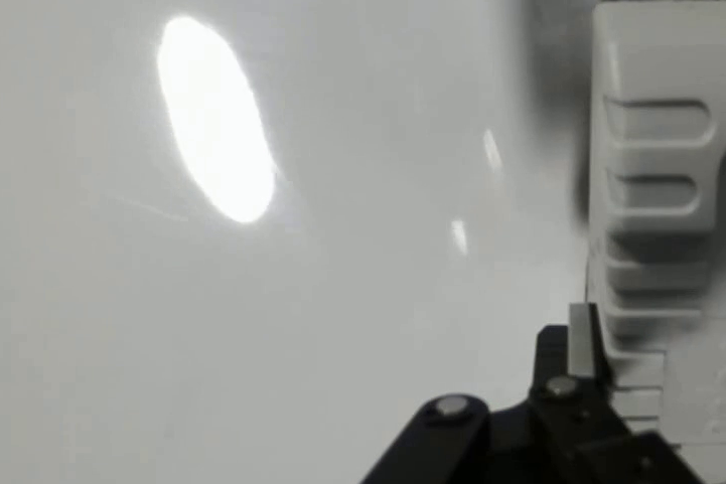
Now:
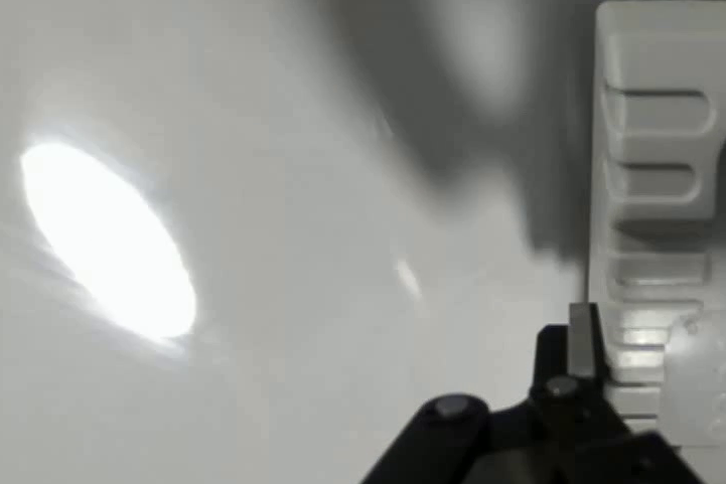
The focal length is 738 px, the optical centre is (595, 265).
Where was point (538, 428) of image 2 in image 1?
on the gripper
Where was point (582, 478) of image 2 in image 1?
on the gripper
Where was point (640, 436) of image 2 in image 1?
on the gripper
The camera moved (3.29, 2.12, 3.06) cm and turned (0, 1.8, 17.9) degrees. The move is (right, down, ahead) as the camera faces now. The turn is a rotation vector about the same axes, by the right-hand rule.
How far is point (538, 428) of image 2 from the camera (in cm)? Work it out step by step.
Match in image 1: it moves with the camera, so can't triangulate
Depth ≈ 12.3 cm
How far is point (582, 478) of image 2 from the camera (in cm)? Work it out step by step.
Match in image 1: it moves with the camera, so can't triangulate
Depth ≈ 10.0 cm
